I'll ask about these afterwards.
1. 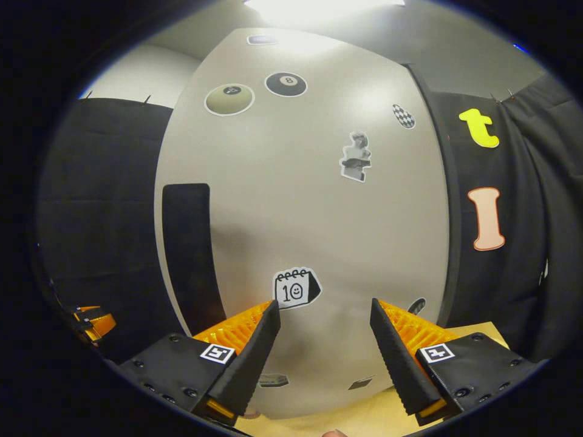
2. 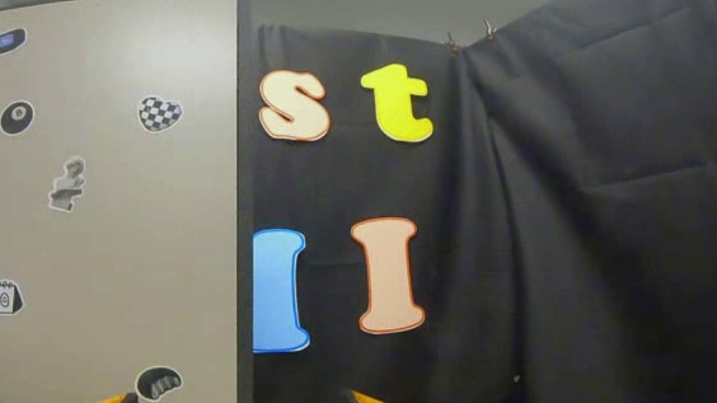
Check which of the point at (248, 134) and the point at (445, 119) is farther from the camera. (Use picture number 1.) The point at (445, 119)
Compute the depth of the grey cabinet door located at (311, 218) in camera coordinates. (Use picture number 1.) ~152 millimetres
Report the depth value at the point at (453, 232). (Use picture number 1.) ~193 millimetres
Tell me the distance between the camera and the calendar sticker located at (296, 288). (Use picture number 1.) ~147 millimetres
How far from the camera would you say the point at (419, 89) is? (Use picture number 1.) ~196 millimetres
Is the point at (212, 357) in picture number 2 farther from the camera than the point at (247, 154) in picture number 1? Yep
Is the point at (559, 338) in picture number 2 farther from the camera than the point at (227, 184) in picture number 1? Yep
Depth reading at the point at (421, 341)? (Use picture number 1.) ~64 millimetres
